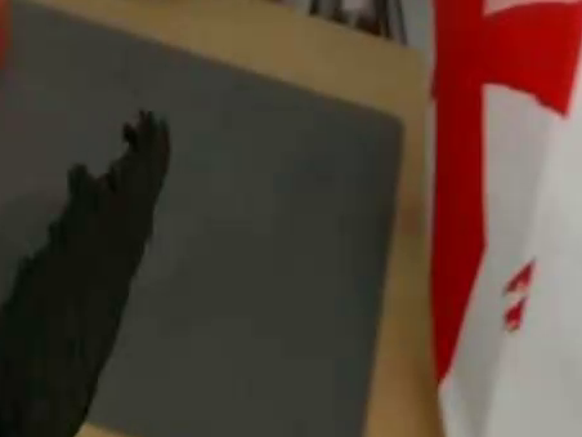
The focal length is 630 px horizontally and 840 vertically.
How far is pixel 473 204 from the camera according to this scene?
24.0cm

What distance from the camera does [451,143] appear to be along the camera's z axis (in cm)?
25.5

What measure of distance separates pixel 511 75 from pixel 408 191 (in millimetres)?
258

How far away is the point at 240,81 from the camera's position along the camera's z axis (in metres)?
0.602

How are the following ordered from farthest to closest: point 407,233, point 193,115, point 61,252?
point 193,115
point 407,233
point 61,252

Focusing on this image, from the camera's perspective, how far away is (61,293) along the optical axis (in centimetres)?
9.9

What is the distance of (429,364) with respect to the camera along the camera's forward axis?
1.073 ft

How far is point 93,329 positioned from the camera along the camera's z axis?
0.107 metres

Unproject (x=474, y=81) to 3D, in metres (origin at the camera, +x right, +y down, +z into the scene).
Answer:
(0.072, -0.040, 0.238)

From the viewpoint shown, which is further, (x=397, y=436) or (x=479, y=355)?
(x=397, y=436)

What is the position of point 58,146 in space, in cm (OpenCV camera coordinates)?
(-15.7, -3.8, 45.1)

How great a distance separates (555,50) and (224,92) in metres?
0.407

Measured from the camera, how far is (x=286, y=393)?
0.300 m

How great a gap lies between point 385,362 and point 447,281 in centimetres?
7.7

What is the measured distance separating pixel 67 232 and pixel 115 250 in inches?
0.58

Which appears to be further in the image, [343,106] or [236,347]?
[343,106]

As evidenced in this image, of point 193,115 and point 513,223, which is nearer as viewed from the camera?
point 513,223

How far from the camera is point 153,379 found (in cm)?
29.7

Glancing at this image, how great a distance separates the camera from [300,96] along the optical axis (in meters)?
0.599

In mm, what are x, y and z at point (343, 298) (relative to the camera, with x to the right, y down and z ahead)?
(31, 34, 364)

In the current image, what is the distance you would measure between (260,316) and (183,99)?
24.9cm

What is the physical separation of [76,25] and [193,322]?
389 millimetres

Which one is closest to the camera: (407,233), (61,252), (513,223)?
(61,252)
